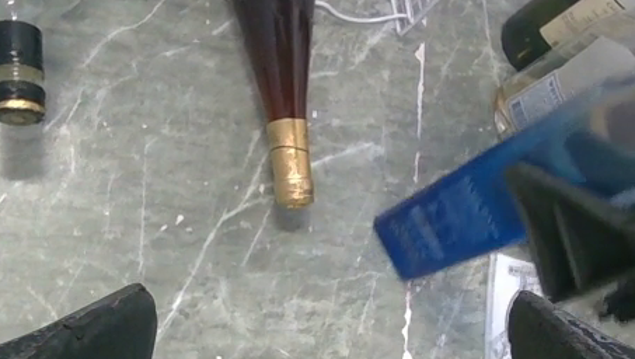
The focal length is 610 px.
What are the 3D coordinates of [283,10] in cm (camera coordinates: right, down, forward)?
(-2.4, -12.3, 45.7)

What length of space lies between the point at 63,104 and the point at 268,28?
152 mm

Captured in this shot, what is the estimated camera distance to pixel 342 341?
458 millimetres

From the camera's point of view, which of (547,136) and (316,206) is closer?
(547,136)

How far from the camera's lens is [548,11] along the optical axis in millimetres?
565

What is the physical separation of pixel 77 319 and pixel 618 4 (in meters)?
0.524

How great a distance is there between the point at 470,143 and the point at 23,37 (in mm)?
376

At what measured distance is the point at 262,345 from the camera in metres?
0.432

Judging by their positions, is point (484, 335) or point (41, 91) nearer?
point (41, 91)

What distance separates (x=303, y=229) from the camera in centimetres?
47.3

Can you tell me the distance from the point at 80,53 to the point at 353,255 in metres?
0.250

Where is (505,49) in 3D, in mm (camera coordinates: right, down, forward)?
(194, -133, 622)

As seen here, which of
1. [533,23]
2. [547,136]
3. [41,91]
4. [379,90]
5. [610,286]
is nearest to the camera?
[610,286]

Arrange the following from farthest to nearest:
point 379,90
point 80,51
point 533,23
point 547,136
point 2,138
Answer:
point 533,23, point 379,90, point 80,51, point 2,138, point 547,136

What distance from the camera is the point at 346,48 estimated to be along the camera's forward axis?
21.35 inches

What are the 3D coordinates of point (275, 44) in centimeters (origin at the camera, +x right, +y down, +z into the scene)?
(-3.0, -9.8, 45.4)

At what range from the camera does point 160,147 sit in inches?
17.67

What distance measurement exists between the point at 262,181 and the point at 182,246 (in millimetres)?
80

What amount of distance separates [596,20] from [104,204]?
43.7cm

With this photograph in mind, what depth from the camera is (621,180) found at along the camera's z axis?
0.931ft

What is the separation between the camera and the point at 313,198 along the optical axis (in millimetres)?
451

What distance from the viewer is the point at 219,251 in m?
0.441
